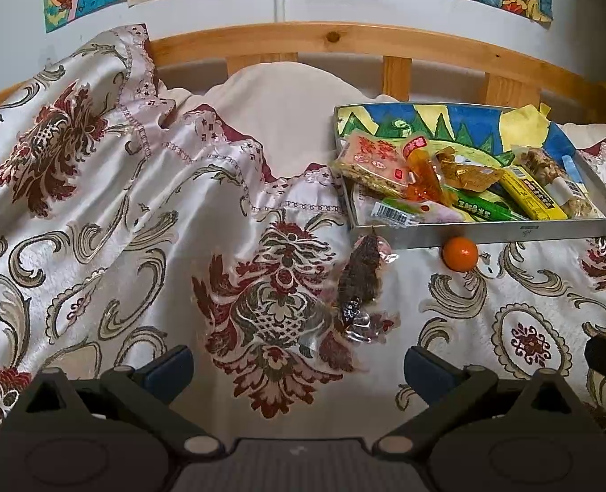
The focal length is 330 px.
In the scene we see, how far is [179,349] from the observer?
4.55 inches

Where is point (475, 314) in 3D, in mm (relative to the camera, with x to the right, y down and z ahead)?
(138, 53, 235)

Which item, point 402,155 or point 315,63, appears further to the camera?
point 315,63

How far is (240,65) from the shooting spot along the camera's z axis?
0.488 m

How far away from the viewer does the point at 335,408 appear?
17.8cm

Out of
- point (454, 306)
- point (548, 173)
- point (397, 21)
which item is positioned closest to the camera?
point (454, 306)

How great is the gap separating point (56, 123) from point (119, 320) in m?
0.222

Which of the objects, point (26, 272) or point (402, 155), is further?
point (402, 155)

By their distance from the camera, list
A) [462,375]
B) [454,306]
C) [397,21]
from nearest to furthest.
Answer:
1. [462,375]
2. [454,306]
3. [397,21]

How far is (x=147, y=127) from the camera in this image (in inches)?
13.75

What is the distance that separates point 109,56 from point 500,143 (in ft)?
1.818

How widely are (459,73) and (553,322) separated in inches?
17.88

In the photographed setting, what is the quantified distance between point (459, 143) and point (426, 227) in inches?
8.68

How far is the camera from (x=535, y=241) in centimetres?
29.2

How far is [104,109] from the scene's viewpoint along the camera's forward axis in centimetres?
34.7

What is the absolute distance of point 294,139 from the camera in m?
0.438

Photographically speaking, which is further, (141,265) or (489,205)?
(489,205)

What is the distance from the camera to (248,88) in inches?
16.56

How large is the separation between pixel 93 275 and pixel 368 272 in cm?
23.4

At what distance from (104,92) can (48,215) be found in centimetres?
18.2

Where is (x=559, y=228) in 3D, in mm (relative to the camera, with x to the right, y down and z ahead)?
(274, -24, 276)

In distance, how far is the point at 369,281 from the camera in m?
0.247

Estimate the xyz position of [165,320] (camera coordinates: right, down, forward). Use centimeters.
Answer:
(-8.4, 4.4, 18.6)
